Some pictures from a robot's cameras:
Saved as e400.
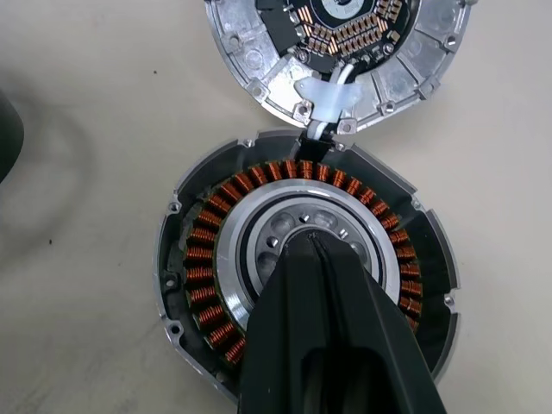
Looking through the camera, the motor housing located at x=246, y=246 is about 3.9 in away.
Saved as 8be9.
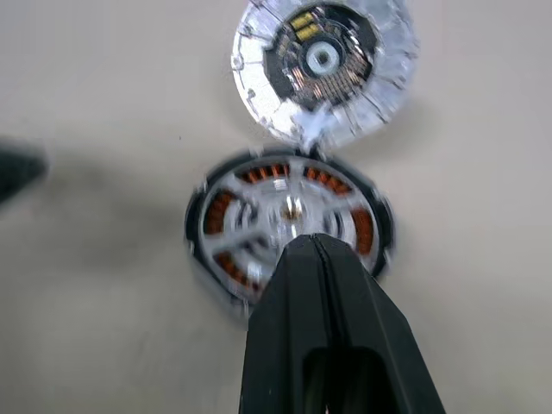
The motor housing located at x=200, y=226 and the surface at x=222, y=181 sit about 1.0 in from each other.
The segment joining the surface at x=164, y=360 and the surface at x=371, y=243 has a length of 3.9 in.
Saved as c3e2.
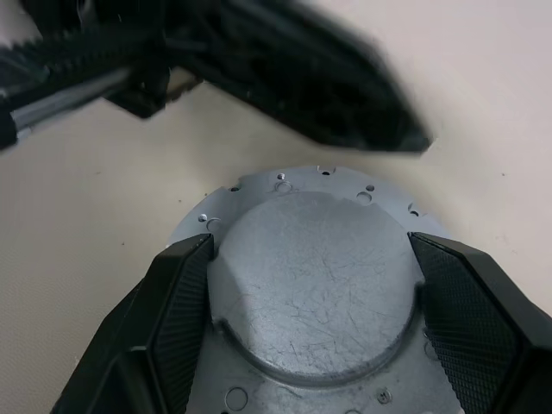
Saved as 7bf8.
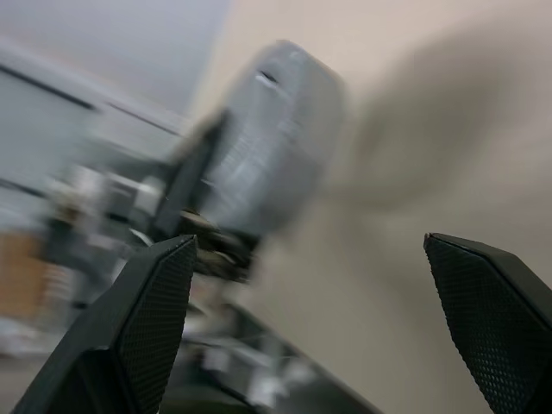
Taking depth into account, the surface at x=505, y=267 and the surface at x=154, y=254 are 3.0 in apart.
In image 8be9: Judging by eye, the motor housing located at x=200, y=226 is 5.8 in from the camera.
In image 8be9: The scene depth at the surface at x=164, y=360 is 5.4 in.
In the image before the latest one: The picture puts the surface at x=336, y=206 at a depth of 3.9 in.
